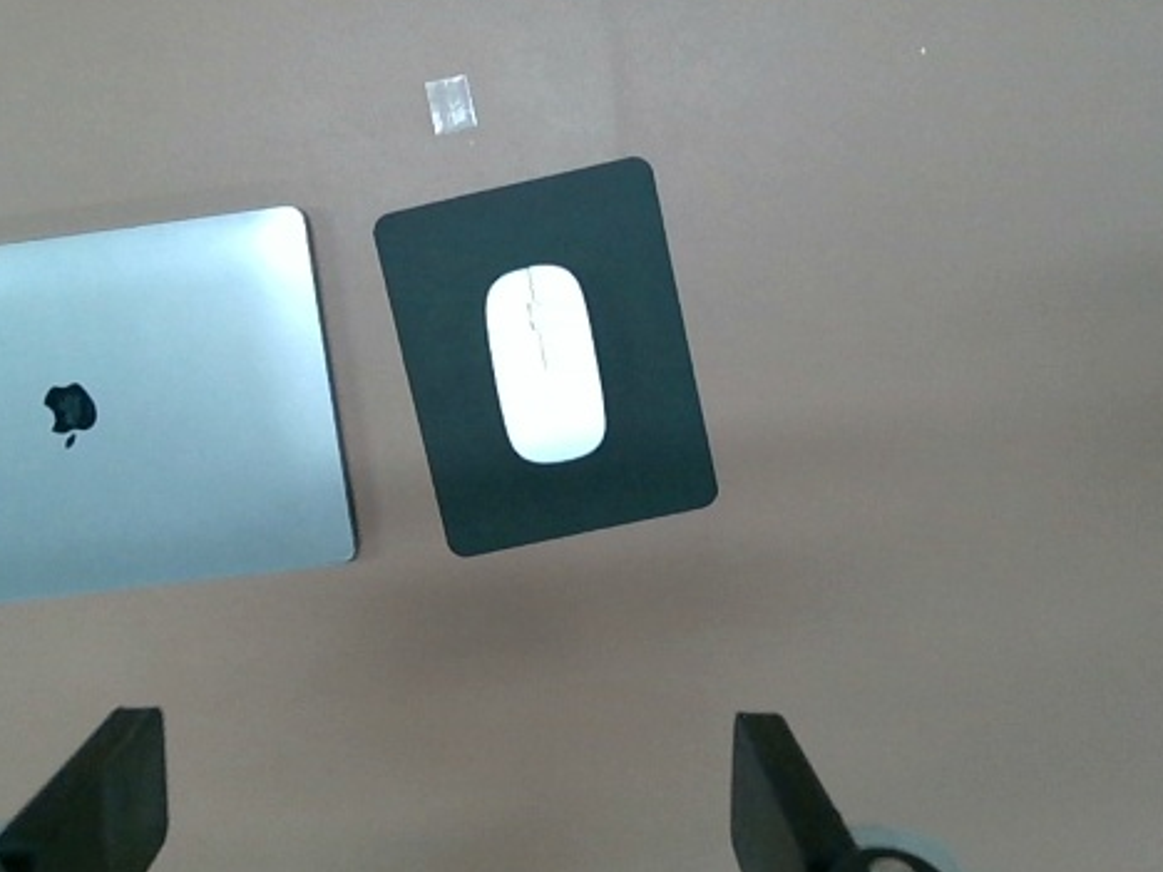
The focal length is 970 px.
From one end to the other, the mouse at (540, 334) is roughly 114 millimeters.
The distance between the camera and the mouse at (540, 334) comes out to 554 millimeters.
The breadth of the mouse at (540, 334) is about 60 millimeters.
